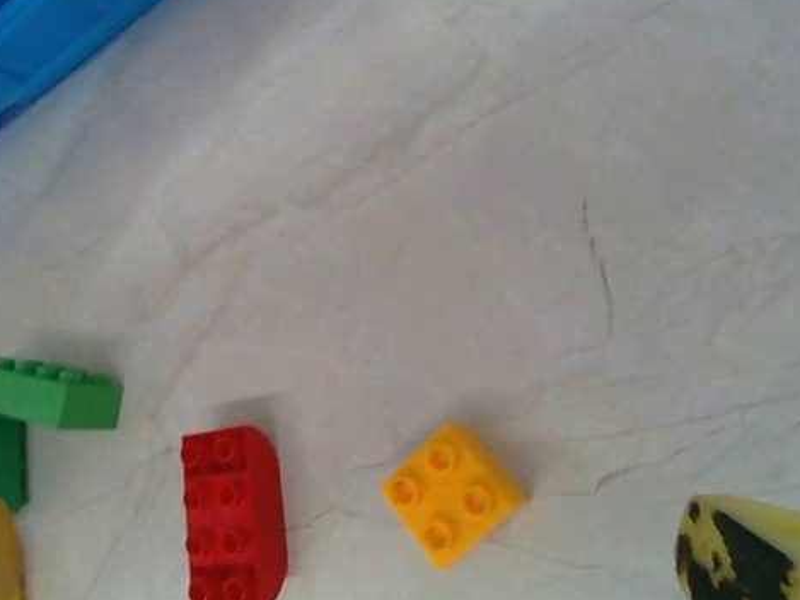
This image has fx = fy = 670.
<question>Ignore everything else; how wide is the small square orange plastic brick located at <451, 491>?</question>
<answer>About 3.4 centimetres across.</answer>
<question>Between the small square orange plastic brick located at <451, 491> and the red oblong studded plastic brick located at <237, 559>, what's closest to the camera?</question>
<answer>The small square orange plastic brick is closer to the camera.</answer>
